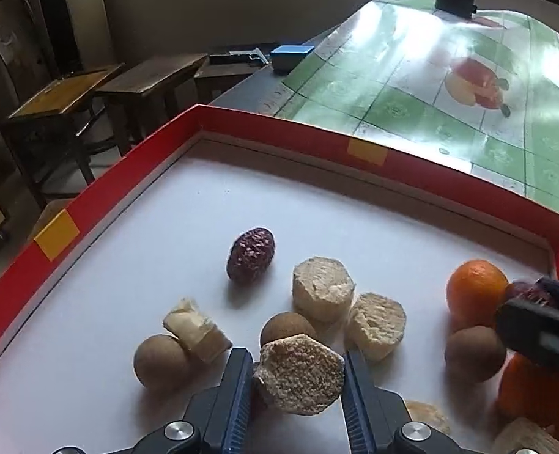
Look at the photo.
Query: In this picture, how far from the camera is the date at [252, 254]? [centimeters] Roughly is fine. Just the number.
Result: 17
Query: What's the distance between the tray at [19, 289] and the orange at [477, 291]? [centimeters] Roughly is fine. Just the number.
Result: 22
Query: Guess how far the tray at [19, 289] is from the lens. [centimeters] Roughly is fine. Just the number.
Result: 16
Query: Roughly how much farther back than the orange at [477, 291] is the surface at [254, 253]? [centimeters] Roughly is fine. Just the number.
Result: 3
